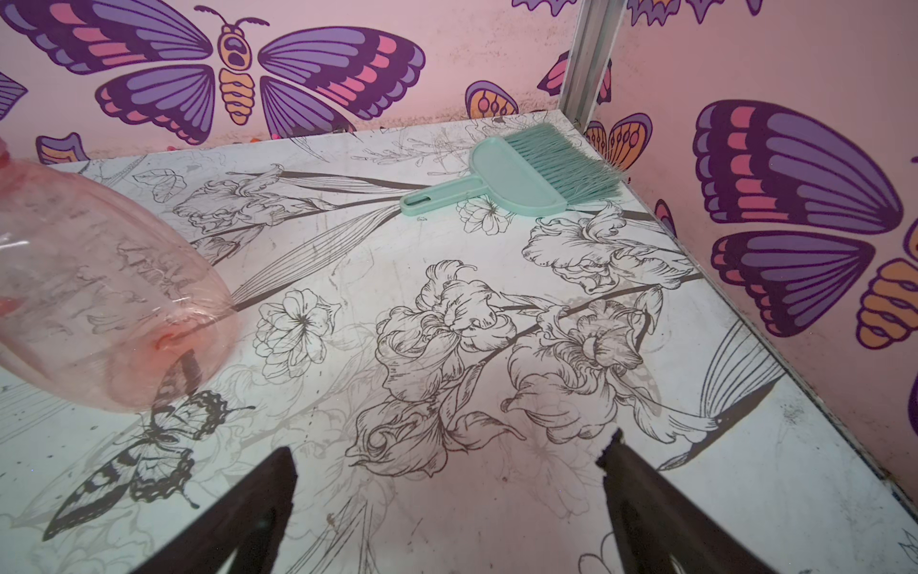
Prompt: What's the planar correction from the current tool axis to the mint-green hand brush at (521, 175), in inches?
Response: Right: 2.5 in; up: 1.4 in

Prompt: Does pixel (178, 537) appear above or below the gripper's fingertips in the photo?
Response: Below

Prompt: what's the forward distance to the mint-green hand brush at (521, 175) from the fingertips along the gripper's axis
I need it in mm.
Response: 250 mm

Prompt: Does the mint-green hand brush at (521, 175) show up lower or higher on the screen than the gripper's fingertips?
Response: Higher

